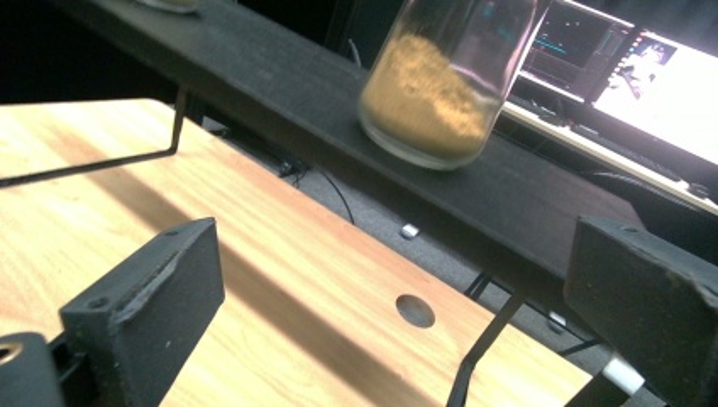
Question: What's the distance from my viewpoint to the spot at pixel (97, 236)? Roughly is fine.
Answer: 29 centimeters.

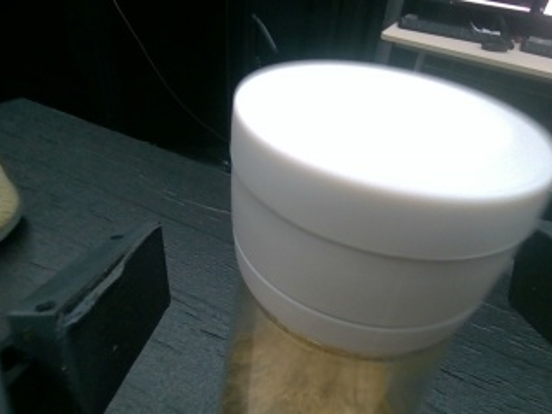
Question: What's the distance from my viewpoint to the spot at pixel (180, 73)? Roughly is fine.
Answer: 149 centimeters.

